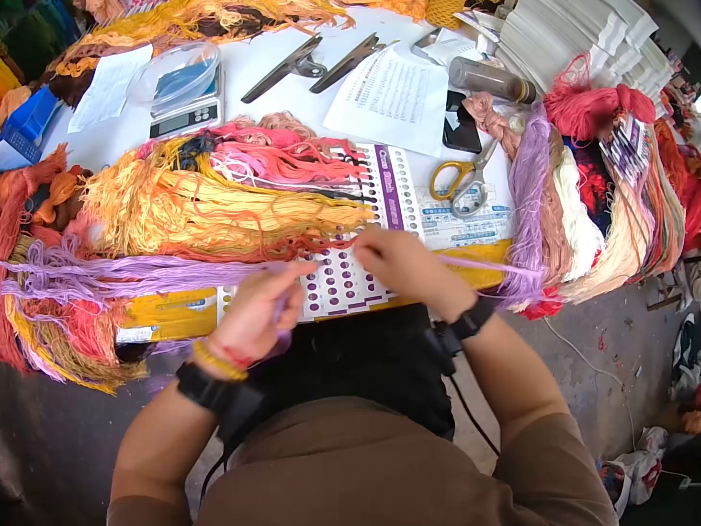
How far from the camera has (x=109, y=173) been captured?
0.388 m

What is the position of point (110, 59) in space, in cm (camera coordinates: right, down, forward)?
(-69.5, -61.5, 49.0)

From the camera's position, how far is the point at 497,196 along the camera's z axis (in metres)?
0.477

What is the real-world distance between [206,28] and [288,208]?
63.1cm

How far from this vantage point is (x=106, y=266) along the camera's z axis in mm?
341

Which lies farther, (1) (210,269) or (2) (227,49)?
(2) (227,49)

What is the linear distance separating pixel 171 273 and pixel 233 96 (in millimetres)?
368

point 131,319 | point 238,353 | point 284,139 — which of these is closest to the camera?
point 238,353

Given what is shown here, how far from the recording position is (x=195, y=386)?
0.771 feet

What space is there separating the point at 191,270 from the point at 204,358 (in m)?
0.164

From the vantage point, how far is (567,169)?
0.433 meters

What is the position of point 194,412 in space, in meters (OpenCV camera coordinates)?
(-0.145, 0.144, 0.226)

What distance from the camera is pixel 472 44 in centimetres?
59.5

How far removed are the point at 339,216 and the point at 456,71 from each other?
0.428 m

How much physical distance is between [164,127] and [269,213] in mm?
303

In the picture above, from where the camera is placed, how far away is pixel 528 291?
414mm

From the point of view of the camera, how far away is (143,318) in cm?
34.9

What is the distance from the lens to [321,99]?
49.3 centimetres

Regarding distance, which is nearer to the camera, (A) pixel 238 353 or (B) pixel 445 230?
(A) pixel 238 353

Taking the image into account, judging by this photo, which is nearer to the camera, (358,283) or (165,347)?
(358,283)

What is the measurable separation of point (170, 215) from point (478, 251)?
0.457 meters

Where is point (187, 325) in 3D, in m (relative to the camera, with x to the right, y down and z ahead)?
(-0.223, 0.087, 0.355)

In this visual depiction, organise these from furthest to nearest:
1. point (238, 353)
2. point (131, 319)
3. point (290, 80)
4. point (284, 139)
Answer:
point (290, 80) > point (284, 139) > point (131, 319) > point (238, 353)
